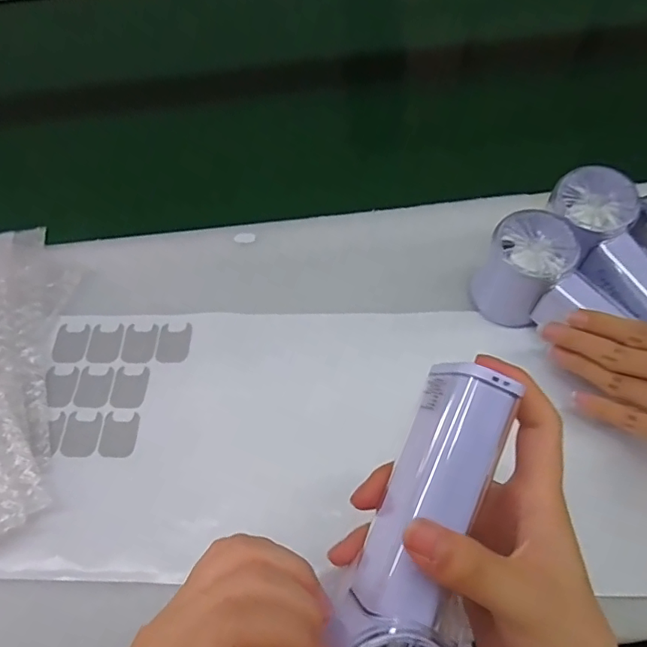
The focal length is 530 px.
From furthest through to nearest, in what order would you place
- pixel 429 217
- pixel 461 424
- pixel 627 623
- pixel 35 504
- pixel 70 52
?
pixel 70 52 > pixel 429 217 > pixel 35 504 > pixel 627 623 > pixel 461 424

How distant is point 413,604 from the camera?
0.180 meters

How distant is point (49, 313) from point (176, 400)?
0.425 feet

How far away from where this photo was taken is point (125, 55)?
72.9 centimetres

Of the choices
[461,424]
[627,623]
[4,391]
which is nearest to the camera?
[461,424]

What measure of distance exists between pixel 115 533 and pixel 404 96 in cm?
47.9

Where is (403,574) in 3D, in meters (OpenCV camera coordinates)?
(0.030, 0.094, 0.185)

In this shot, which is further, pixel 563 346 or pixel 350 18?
pixel 350 18

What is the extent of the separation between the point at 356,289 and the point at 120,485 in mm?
251

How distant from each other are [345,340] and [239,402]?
8.9cm

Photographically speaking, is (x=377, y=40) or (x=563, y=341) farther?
(x=377, y=40)

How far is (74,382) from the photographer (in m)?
0.381

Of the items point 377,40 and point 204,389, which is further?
point 377,40

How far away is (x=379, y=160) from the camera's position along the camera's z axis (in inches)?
22.71

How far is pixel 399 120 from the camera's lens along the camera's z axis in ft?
1.873

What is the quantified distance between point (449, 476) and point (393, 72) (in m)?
0.469

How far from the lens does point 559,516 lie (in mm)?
197

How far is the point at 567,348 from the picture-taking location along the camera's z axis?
33.3 cm

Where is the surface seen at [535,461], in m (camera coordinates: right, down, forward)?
(0.085, 0.056, 0.206)

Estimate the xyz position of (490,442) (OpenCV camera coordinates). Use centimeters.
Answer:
(6.3, 4.7, 19.6)

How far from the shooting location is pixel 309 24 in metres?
0.740

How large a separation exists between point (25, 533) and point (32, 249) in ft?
0.760

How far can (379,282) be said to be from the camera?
47.5 centimetres
